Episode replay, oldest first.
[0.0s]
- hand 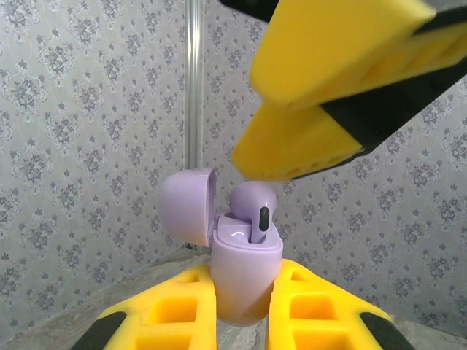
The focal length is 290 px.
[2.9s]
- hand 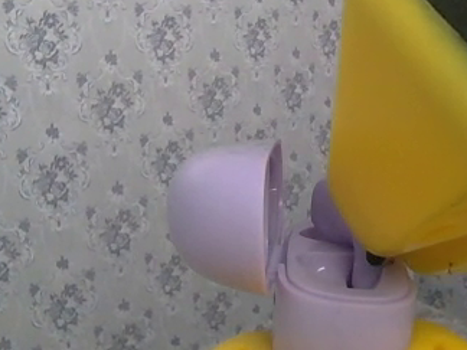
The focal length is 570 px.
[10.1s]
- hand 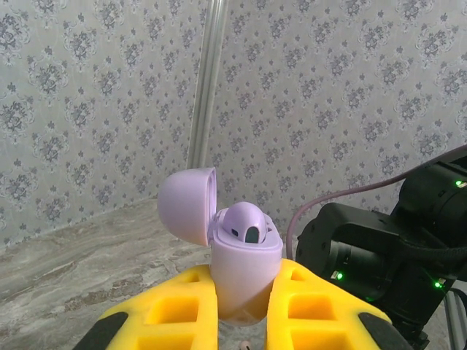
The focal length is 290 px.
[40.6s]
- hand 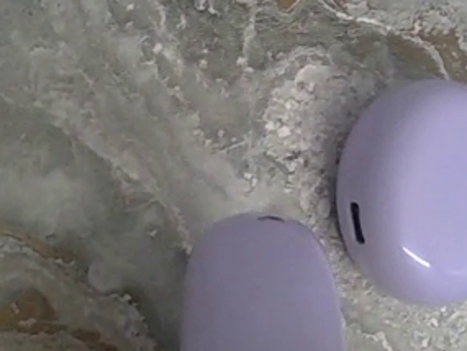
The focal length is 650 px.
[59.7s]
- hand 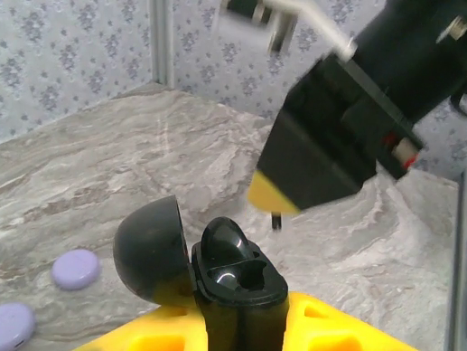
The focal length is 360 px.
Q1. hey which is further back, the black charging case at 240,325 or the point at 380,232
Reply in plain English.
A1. Looks like the point at 380,232.

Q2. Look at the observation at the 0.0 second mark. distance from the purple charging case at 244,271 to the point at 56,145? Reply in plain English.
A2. The distance is about 592mm.

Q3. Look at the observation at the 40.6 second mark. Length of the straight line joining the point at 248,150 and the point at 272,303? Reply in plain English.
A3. Just about 58mm.

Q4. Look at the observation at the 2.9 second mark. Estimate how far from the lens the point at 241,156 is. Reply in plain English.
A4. Roughly 82mm from the viewpoint.

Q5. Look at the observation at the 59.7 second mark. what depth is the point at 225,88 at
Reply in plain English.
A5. 875mm.

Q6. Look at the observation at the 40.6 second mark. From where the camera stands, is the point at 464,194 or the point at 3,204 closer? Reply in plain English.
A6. It looks like the point at 3,204 is nearer.

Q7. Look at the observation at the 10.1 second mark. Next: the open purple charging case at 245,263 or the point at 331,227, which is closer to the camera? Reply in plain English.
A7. the open purple charging case at 245,263

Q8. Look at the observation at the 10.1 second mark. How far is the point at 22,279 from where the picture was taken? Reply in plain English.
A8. Its depth is about 446mm.

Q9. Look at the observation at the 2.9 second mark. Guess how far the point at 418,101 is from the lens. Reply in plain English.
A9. About 58mm from the camera.

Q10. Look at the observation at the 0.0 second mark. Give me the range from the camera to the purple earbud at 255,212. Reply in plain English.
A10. Maybe 81mm.

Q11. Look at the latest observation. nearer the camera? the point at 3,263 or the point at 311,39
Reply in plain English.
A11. It's the point at 3,263.

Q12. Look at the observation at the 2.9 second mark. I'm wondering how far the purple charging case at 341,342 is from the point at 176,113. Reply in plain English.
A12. Roughly 558mm.

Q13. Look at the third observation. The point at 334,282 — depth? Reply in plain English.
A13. I'd say 218mm.

